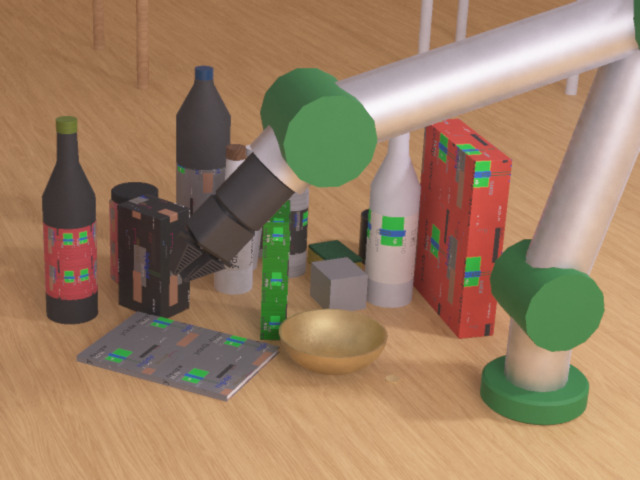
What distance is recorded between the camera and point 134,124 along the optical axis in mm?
2781

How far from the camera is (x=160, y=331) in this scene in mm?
1861

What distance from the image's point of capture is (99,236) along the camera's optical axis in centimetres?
219.9

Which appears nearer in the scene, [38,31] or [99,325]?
[99,325]

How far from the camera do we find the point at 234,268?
199.2 centimetres

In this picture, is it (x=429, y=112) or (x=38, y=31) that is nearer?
(x=429, y=112)

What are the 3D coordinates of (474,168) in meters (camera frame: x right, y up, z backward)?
(0.215, 0.100, -1.803)

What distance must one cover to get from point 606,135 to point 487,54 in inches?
7.78

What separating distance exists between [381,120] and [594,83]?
30.0cm

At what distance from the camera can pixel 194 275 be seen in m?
1.532

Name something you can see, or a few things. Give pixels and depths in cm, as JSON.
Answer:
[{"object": "box", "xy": [460, 225], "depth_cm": 186.5}, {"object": "bottle", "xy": [392, 228], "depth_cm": 194.1}]

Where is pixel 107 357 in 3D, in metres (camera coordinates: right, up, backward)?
(-0.292, -0.162, -1.781)

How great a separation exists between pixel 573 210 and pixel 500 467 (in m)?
0.330

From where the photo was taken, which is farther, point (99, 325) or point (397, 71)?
point (99, 325)

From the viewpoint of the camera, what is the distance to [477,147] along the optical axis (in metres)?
1.855

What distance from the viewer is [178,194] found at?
2.110m

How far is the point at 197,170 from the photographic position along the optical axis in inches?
81.58

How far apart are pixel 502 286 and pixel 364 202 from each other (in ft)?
2.460
